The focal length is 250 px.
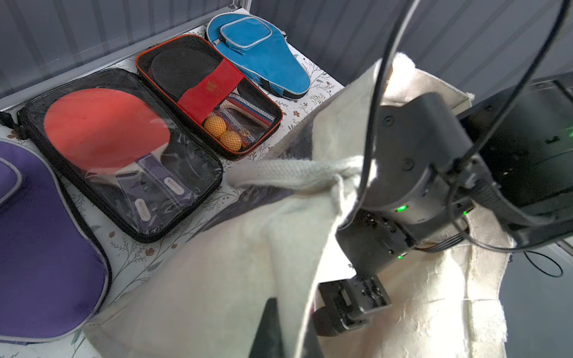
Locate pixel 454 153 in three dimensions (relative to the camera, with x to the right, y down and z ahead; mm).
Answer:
(87, -12, 129)

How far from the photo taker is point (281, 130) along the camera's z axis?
53.9 centimetres

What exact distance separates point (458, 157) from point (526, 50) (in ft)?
1.960

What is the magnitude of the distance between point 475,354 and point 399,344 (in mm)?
62

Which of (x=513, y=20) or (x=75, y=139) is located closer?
(x=75, y=139)

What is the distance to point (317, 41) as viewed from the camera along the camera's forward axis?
709 mm

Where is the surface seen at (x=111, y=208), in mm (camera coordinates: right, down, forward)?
(-238, 37, 335)

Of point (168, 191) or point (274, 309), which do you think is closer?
point (274, 309)

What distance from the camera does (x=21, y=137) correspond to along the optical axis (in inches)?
13.61

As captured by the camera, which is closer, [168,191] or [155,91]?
[168,191]

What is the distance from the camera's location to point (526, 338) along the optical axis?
0.515 m

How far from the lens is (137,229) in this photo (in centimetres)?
33.3

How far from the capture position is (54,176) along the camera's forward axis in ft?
1.092

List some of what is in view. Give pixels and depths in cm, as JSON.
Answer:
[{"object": "purple cover", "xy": [7, 236], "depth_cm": 29.2}, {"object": "blue cover", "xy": [256, 50], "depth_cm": 57.4}, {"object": "red-and-black case", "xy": [210, 91], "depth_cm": 47.0}, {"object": "red paddle", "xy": [114, 141], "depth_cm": 37.0}]

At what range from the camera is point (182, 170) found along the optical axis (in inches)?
15.28

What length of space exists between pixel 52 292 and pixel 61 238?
0.058 m

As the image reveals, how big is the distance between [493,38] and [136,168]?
72.6 cm

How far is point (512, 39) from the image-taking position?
1.651 feet
